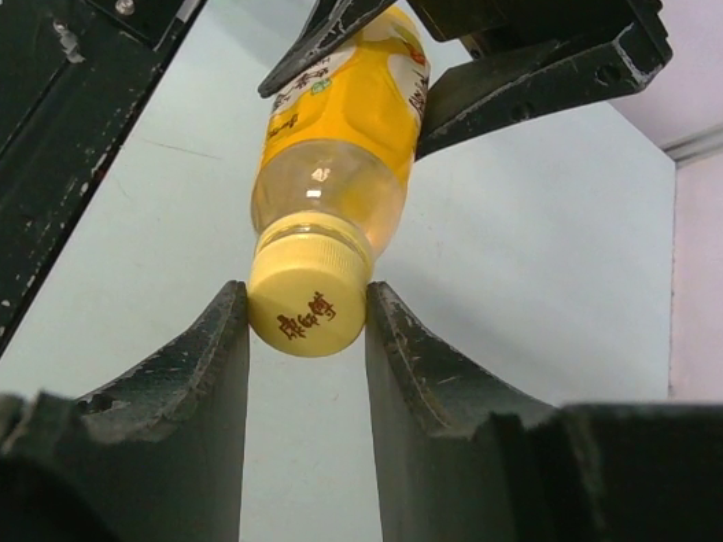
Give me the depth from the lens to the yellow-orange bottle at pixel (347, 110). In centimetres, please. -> Its depth is about 18 cm.
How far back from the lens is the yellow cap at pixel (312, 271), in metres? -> Estimated at 0.13 m.
